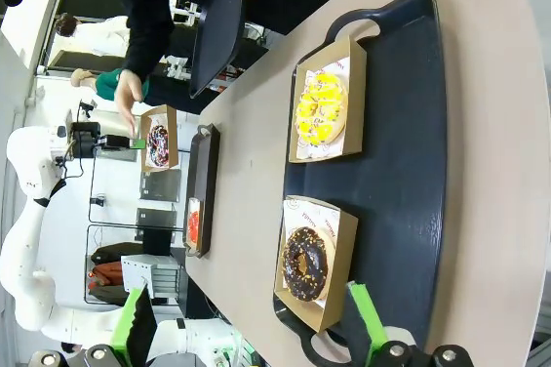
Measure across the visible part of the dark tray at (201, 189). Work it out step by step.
Physical size ≈ 41.1 cm
Edges: (194, 255), (206, 126)
Size in the image = sqrt((206 - 194)^2 + (255 - 126)^2) = 130 px
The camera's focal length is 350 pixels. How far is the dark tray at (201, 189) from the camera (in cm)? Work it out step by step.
Distance from the camera = focal length * physical size / size in the image = 350 * 41.1 / 130 = 110.7 cm
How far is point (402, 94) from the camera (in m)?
0.330
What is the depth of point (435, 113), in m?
0.287
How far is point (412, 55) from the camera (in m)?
0.317
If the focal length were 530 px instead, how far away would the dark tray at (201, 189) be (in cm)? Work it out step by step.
Distance from the camera = focal length * physical size / size in the image = 530 * 41.1 / 130 = 167.6 cm
